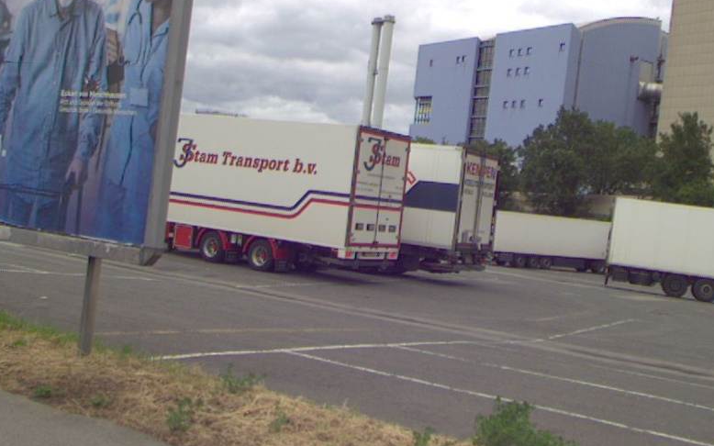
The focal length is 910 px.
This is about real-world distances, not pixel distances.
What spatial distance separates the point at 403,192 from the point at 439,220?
2162 mm

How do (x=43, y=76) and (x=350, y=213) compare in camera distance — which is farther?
(x=350, y=213)

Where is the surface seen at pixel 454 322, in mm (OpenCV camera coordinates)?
(2029, 1980, 18709)

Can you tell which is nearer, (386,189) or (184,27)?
(184,27)

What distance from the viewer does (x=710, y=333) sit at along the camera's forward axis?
21791mm

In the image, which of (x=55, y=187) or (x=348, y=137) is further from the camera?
(x=348, y=137)

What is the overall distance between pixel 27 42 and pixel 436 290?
1890 centimetres

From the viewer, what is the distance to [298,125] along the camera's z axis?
23968 mm

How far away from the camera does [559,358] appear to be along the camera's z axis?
553 inches

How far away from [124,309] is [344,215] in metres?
11.4

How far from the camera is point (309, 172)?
23.7 m

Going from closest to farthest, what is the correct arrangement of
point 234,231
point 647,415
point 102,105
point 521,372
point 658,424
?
point 102,105, point 658,424, point 647,415, point 521,372, point 234,231

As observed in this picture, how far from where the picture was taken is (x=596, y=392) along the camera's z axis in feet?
33.6

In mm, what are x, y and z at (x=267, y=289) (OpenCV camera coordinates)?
(-2069, 1487, 20993)

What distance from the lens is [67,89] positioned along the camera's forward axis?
702cm

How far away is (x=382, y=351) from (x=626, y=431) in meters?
4.05

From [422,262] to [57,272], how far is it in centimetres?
1307

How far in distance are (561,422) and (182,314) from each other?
630 cm

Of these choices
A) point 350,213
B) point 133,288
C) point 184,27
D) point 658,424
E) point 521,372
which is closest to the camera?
point 184,27

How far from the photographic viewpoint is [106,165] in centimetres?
674

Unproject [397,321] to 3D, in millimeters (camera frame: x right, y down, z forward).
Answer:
(790, 1831, 17316)

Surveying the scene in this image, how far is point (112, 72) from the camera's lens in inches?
264

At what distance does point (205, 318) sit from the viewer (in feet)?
40.6
